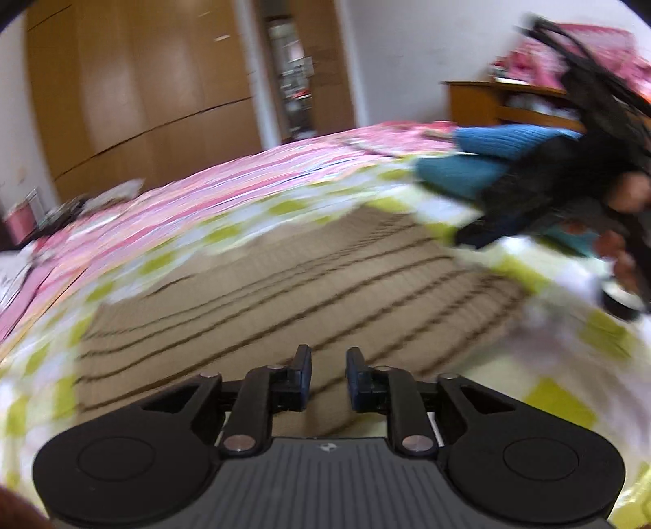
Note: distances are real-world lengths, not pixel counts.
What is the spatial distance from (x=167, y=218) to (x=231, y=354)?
589 mm

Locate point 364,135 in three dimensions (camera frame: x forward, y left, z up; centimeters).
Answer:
(110.7, -14.8, 58.9)

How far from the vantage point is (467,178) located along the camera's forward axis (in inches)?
14.64

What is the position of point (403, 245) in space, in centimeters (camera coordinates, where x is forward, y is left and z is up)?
(28.6, -7.2, 3.6)

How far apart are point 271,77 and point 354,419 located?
3.142 meters

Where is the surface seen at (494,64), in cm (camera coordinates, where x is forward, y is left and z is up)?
(136.3, -108.3, 142.3)

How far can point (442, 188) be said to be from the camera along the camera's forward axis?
17.47 inches

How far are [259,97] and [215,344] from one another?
8.107 feet

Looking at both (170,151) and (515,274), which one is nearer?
(515,274)

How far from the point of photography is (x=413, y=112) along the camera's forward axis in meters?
2.288

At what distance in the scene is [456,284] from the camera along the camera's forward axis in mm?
239

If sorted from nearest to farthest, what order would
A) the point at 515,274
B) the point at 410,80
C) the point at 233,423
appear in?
1. the point at 233,423
2. the point at 515,274
3. the point at 410,80

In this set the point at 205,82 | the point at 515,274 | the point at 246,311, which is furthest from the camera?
the point at 205,82

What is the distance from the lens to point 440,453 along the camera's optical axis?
0.185ft

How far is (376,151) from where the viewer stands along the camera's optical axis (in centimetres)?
75.9

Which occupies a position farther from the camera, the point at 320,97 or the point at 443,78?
the point at 320,97

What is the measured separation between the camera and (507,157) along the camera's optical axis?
0.318 metres

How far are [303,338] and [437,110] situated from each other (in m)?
2.497

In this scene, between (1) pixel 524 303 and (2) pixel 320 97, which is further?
(2) pixel 320 97

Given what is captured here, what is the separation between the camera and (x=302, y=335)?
211 mm

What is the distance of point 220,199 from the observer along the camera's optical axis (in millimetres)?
653

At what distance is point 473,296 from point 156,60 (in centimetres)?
236.5

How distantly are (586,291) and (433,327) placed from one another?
18.3 cm
